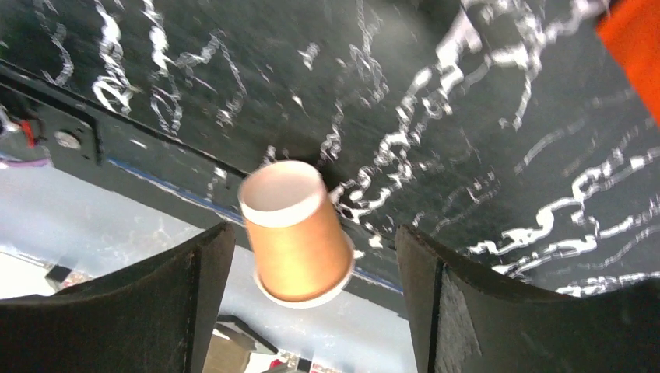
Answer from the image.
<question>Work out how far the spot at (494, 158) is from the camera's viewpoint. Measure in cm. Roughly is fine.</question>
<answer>The picture puts the spot at (494, 158) at a depth of 23cm.</answer>
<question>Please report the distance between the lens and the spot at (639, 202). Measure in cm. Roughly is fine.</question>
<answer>Along the camera's viewing axis, the spot at (639, 202) is 23cm out.</answer>
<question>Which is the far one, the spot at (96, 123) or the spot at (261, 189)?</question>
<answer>Comparing how far the spot at (96, 123) and the spot at (261, 189) are from the camera, the farther is the spot at (96, 123).</answer>
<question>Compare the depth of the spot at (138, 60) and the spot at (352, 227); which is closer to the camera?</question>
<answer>Between the spot at (138, 60) and the spot at (352, 227), the lens is nearest to the spot at (138, 60).</answer>
